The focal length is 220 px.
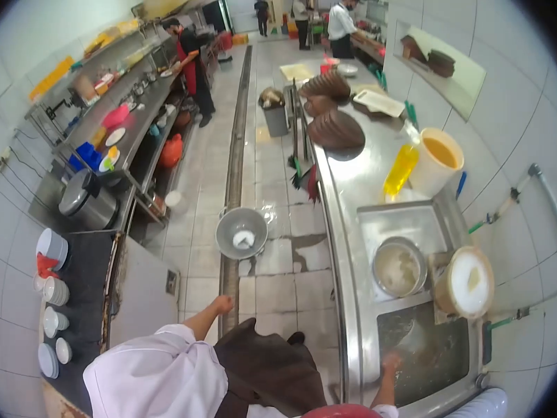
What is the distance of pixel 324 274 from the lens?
1.567m

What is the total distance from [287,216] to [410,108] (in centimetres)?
131.4

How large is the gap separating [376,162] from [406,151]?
30.4 cm

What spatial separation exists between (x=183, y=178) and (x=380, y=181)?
2.034 m

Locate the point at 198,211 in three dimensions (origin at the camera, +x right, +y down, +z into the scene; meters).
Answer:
(-0.795, 0.017, 2.039)

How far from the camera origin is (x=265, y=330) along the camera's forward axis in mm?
1342

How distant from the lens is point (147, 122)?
1.558 metres

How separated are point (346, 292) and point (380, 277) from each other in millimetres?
178

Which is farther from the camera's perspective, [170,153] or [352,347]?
[170,153]

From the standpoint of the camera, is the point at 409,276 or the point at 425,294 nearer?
the point at 425,294

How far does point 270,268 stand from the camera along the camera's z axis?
163.4 cm

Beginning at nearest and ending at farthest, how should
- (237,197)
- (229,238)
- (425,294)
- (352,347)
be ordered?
(352,347)
(425,294)
(229,238)
(237,197)

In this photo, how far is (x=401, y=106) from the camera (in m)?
1.176

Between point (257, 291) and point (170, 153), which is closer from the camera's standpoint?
point (257, 291)

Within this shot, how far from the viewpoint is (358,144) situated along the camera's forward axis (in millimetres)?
1040

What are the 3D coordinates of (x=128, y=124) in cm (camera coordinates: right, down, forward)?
(-136.6, -80.0, 150.6)

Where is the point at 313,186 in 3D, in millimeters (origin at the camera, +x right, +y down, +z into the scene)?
(246, -159, 1511)

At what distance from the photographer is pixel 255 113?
2.772m

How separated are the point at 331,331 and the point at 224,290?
0.887 meters

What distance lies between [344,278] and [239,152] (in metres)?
2.035

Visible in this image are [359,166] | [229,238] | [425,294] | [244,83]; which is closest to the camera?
[425,294]

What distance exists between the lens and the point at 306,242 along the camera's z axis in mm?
1723

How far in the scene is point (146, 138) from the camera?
5.970 ft
